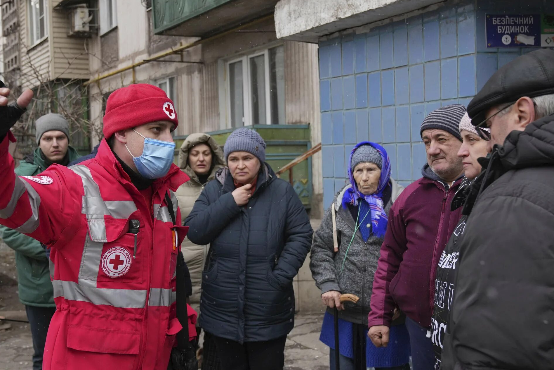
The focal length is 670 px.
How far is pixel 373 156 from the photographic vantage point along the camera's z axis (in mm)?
3878

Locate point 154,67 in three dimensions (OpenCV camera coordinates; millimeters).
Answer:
(-2387, -2295, 13067)

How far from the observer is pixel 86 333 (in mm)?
2334

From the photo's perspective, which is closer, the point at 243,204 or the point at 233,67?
the point at 243,204

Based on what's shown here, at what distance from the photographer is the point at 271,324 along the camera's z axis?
3.78m

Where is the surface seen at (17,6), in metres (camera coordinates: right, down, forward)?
(-7.86, -5.38, 20.04)

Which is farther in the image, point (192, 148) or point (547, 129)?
point (192, 148)

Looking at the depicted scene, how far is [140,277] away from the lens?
8.06 feet

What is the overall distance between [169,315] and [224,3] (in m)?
6.45

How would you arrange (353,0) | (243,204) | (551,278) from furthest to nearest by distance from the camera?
1. (353,0)
2. (243,204)
3. (551,278)

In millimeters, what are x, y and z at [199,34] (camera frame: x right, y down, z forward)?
(-1270, -2437, 10895)

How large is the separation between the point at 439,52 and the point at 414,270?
101 inches

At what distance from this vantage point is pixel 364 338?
3.85 meters

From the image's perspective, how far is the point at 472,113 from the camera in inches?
75.0

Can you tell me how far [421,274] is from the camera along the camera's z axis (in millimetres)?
3183

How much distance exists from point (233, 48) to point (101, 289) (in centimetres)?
830

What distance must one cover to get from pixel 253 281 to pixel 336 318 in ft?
1.65

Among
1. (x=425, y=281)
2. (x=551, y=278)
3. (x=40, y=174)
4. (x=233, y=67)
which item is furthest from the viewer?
(x=233, y=67)

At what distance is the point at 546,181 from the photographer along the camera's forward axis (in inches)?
60.7

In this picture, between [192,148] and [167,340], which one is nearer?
[167,340]

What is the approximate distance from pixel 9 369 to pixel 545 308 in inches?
218

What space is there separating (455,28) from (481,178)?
11.9 feet

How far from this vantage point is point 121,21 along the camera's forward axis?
46.9ft
